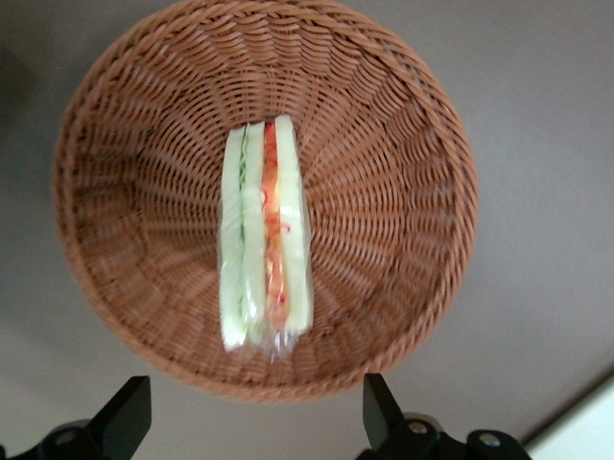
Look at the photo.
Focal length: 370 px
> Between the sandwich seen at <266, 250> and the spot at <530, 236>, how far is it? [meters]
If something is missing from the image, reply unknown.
0.232
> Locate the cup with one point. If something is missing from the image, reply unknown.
unknown
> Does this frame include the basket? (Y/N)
Y
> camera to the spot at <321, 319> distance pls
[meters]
0.322
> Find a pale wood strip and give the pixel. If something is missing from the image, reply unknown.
unknown
